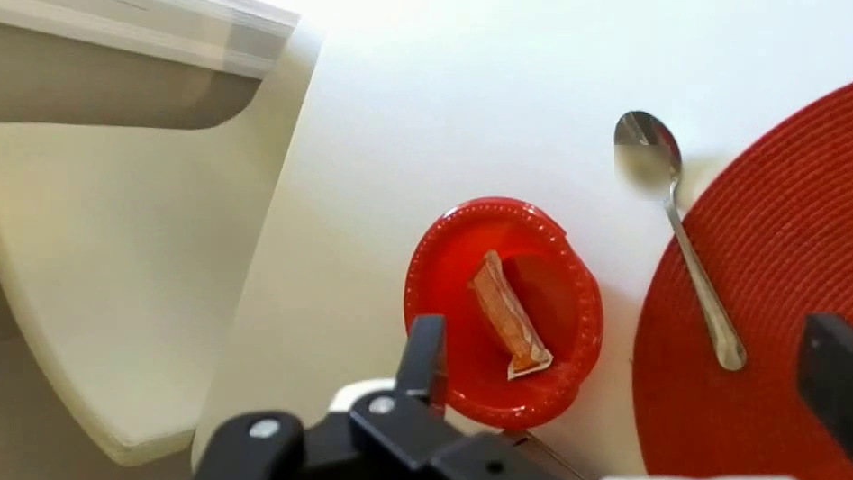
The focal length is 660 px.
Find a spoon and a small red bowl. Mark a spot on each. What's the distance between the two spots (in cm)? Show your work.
Spoon: at (648, 157), depth ≈ 40.9 cm
Small red bowl: at (496, 224), depth ≈ 45.1 cm
Offset across the image ≈ 10.3 cm
Depth offset = 45.1 − 40.9 = 4.2 cm
Total distance = √(offset across the image² + depth offset²) = √(10.3² + 4.2²) = 11.1 cm
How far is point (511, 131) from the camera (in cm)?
46.6
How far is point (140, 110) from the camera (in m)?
0.876
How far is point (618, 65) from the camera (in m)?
0.420
